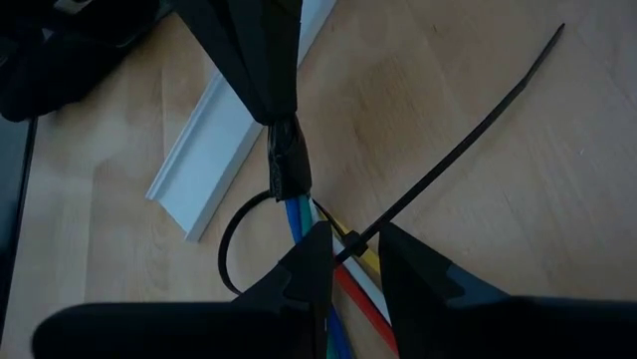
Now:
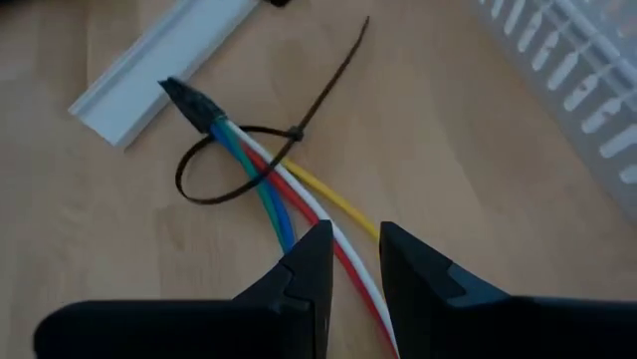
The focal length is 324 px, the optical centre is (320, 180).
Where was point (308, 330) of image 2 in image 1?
on the gripper
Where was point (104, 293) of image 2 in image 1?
out of view
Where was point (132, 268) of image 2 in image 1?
out of view
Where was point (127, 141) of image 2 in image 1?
[199, 230]
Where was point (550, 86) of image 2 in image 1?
out of view
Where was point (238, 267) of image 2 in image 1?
out of view
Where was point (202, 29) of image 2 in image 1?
hidden
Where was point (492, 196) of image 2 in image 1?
out of view
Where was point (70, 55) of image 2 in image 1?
[149, 124]
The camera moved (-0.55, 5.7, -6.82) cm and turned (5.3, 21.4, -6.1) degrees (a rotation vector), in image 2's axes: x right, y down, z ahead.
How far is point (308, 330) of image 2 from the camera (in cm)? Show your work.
Match in image 1: it moves with the camera, so can't triangulate
Depth ≈ 5.8 cm
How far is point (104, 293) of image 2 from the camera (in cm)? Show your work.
Match in image 1: out of view, so can't triangulate
Depth ≈ 17.9 cm
